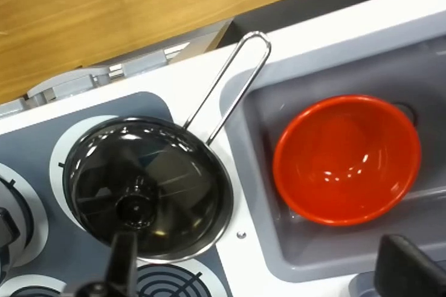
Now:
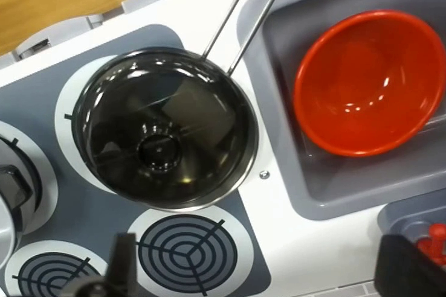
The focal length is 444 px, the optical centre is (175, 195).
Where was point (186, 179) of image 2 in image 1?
[163, 233]
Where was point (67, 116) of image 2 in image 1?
[61, 164]
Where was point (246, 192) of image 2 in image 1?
[223, 249]
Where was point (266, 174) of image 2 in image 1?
[242, 234]
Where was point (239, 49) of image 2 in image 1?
[220, 121]
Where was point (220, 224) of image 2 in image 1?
[197, 276]
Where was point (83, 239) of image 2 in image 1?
[68, 276]
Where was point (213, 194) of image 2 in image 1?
[190, 249]
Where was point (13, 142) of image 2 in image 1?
[11, 183]
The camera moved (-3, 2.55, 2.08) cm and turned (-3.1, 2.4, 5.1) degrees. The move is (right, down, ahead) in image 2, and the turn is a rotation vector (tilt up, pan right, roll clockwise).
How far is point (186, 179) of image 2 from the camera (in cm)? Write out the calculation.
Match in image 1: (163, 233)
Lens distortion: small
Corrected for the turn = (163, 233) rotated by (3.1, -2.4, -5.1) degrees = (147, 211)
Disparity in x = 147 - 186 = -39 px
Pixels from centre = 147 - 175 = -28 px
Depth = (focal length * move right - pixels from centre * move ahead) / disparity = (444 * (-3) - (-28) * 2.08) / (-39) = (-1332 - (-58.24)) / (-39) = -1273.76 / (-39) = 32.7 cm
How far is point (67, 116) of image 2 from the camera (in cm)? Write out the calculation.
Match in image 1: (61, 164)
Lens distortion: small
Corrected for the turn = (61, 164) rotated by (3.1, -2.4, -5.1) degrees = (37, 151)
Disparity in y = 151 - 116 = 35 px
Pixels from centre = 151 - 195 = -44 px
Depth = (focal length * move down - pixels from centre * move ahead) / disparity = (444 * 2.55 - (-44) * 2.08) / 35 = (1132.2 - (-91.52)) / 35 = 1223.72 / 35 = 35.0 cm
